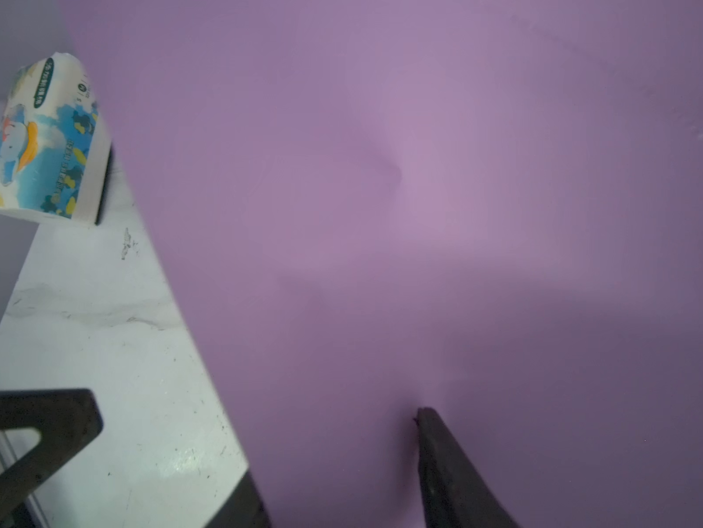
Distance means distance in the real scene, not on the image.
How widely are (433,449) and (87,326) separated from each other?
0.35 metres

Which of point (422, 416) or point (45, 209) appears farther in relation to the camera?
point (45, 209)

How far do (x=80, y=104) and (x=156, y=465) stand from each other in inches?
11.97

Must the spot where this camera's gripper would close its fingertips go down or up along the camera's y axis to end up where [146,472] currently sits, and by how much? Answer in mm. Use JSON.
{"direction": "down", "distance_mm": 102}

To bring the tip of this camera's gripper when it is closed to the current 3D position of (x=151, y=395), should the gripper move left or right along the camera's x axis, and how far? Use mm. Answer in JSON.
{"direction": "left", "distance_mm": 160}

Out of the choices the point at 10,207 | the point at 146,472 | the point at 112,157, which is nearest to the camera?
the point at 146,472

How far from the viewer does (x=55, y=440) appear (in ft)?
0.33

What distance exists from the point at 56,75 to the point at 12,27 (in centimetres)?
12.6

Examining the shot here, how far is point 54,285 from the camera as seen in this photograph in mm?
322

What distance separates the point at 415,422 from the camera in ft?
0.35

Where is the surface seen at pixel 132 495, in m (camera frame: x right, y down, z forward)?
(-0.169, 0.168, 0.236)

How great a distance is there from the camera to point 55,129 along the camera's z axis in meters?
0.26

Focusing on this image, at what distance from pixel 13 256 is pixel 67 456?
417mm

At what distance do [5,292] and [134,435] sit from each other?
0.29 meters

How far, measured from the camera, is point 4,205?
26.3 centimetres

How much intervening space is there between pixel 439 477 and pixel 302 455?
39 mm

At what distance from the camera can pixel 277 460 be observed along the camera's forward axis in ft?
0.25

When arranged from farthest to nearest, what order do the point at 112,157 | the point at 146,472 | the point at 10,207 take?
the point at 112,157, the point at 10,207, the point at 146,472

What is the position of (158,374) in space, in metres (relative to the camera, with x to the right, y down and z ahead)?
(-0.154, 0.082, 0.241)

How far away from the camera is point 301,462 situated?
0.280 ft

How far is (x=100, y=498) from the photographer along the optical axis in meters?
0.25

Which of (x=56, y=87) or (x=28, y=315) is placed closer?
(x=56, y=87)

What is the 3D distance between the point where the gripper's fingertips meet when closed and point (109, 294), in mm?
294

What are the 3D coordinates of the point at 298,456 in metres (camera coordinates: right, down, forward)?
(-0.015, 0.052, 0.087)

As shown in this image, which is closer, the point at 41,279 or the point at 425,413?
the point at 425,413

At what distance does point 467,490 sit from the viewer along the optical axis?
6.3 centimetres

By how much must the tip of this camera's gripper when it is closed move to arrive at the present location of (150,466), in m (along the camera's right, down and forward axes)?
(-0.155, 0.097, 0.137)
